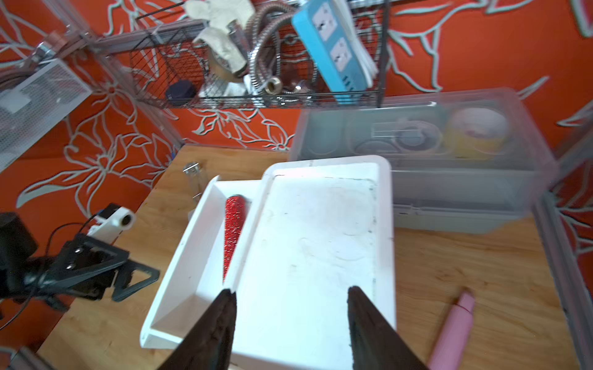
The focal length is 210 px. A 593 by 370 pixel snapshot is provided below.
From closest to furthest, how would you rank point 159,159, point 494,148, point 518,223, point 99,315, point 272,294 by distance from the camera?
1. point 272,294
2. point 494,148
3. point 518,223
4. point 99,315
5. point 159,159

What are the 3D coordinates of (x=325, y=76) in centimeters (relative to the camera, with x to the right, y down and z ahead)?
(5.7, -16.3, 35.0)

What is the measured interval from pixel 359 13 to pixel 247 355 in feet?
1.67

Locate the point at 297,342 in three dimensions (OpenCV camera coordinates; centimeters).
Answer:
(0.6, 15.9, 21.9)

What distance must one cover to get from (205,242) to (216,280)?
68mm

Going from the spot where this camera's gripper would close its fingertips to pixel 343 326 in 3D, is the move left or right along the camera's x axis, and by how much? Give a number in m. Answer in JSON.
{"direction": "right", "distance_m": 0.053}

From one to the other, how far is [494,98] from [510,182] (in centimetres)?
14.5

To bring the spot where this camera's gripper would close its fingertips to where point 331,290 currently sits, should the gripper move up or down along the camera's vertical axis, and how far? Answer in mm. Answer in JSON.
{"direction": "down", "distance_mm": 67}

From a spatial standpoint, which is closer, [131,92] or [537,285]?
[537,285]

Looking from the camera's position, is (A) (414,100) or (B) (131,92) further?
(B) (131,92)

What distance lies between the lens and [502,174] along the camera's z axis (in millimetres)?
315

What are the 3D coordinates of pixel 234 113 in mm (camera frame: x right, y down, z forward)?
(-188, -205, 681)

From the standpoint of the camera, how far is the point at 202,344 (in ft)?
0.21

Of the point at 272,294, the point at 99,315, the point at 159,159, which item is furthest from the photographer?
the point at 159,159

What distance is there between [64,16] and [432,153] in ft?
3.06

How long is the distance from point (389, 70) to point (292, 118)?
28.1cm

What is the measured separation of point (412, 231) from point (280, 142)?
18.28 inches

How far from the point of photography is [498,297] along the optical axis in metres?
0.38

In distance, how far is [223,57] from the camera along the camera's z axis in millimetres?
385

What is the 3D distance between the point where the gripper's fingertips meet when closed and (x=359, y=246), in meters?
0.18

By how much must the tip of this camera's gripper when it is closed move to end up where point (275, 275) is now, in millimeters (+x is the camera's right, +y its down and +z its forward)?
(-21, 61, 169)

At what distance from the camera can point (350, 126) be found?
420 millimetres

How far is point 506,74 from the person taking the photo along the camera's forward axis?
1.290ft

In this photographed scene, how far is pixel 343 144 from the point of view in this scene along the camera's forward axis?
0.40 metres

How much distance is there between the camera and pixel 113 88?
689 mm

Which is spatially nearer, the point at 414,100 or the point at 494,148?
the point at 494,148

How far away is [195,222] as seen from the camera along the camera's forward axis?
376mm
